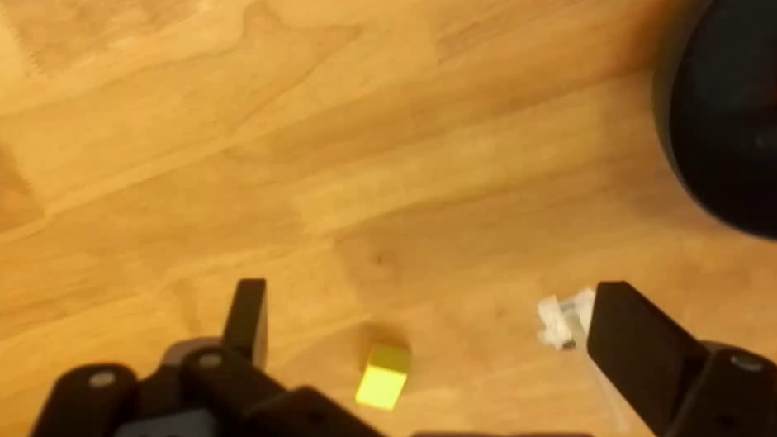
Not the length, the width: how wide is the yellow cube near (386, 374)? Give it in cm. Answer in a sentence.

To fit around the yellow cube near (386, 374), the fingers should spread 3 cm.

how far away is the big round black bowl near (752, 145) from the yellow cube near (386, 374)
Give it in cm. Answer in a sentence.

distance from the yellow cube near (386, 374) to the big round black bowl near (752, 145) is roughly 26 cm

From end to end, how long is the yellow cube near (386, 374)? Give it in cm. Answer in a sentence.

The estimated length of the yellow cube near (386, 374) is 4 cm.

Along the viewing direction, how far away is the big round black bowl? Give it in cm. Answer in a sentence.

The big round black bowl sits 34 cm from the camera.

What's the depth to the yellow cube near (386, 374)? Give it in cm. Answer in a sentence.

The depth of the yellow cube near (386, 374) is 42 cm.

